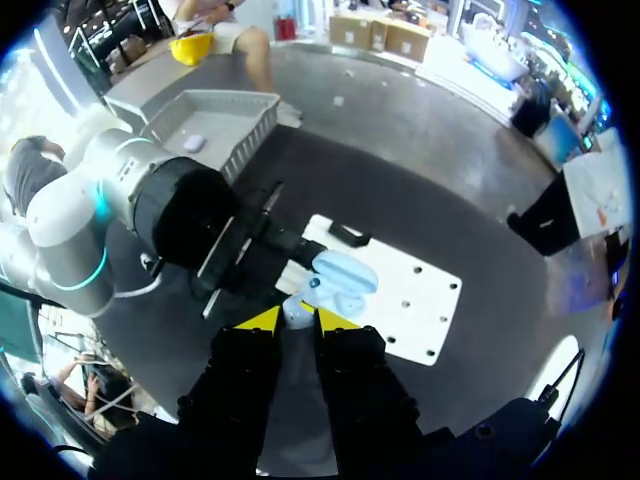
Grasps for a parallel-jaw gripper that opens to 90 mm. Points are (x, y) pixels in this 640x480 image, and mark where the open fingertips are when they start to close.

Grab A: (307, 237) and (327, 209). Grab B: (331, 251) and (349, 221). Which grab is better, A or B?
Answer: B

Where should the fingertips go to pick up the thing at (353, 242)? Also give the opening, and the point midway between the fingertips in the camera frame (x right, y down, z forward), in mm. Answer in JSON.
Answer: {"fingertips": [[342, 250], [351, 228]], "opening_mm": 40, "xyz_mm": [62, 9, 330]}

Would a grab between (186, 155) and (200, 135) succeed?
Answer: Yes

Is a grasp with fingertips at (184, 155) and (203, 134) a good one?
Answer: Yes

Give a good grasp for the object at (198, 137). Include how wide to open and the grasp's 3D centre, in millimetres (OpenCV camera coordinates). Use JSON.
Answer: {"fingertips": [[183, 153], [208, 136]], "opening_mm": 75, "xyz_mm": [-271, -214, 430]}

